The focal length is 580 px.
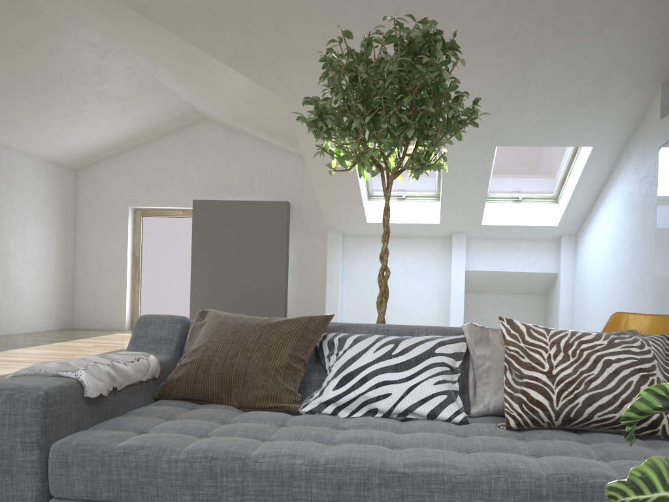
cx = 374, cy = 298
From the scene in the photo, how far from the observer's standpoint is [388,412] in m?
1.82

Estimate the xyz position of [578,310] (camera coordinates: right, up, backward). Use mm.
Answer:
(2845, -154, -8091)

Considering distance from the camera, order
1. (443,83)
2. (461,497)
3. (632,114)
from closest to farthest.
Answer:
(461,497) → (443,83) → (632,114)

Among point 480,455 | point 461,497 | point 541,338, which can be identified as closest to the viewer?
point 461,497

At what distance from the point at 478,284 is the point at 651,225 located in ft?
12.2

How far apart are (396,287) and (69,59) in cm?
515

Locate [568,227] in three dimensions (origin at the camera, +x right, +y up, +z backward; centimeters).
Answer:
(272, 101, -813)

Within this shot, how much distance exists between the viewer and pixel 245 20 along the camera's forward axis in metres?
5.07

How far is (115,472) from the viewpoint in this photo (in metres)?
1.43

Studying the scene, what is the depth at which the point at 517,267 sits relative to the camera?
8.57 meters

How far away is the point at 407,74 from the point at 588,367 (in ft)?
4.32

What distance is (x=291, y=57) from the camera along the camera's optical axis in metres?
5.45

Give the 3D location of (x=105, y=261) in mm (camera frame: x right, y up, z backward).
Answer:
(-4692, 651, -10109)

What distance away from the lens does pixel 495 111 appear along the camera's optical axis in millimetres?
5964

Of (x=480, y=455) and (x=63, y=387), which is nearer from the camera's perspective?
(x=480, y=455)

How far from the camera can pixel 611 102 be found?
5731mm

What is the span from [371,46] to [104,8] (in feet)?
13.6

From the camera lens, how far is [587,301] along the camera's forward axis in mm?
7681

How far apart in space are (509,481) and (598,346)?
24.8 inches

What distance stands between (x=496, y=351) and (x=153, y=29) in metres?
5.03

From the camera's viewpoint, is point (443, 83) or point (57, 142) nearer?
point (443, 83)

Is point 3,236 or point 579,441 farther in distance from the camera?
point 3,236

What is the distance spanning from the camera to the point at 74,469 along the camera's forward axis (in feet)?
4.75
